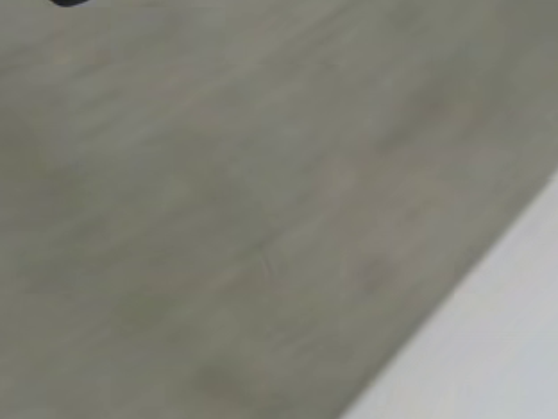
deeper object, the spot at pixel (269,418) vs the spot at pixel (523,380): the spot at pixel (269,418)
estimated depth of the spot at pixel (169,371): 60 cm
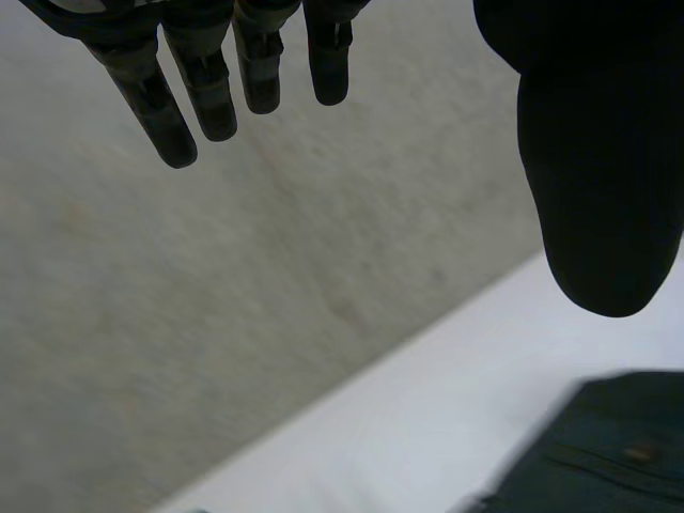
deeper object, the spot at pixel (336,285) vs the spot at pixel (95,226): the spot at pixel (336,285)
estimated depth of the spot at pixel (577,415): 35 cm
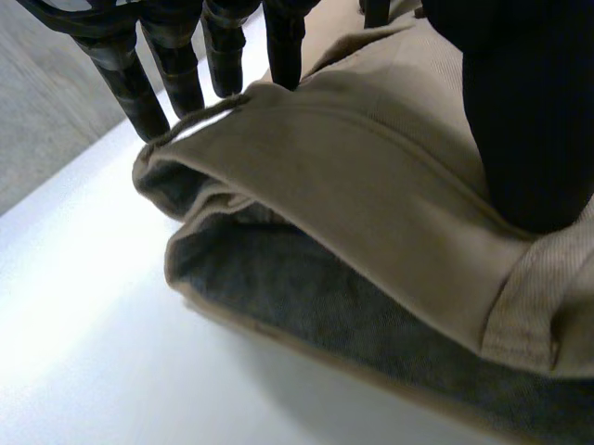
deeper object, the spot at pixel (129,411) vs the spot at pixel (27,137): the spot at pixel (27,137)
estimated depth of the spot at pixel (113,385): 20 cm
